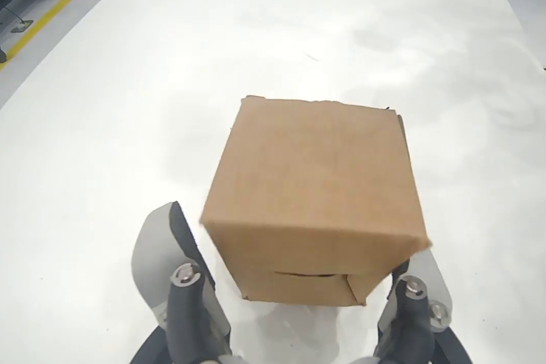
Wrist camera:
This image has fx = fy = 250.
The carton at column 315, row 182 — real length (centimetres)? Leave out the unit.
10.4
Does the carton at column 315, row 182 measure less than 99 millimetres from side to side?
yes
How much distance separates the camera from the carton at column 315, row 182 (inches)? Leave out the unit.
3.4
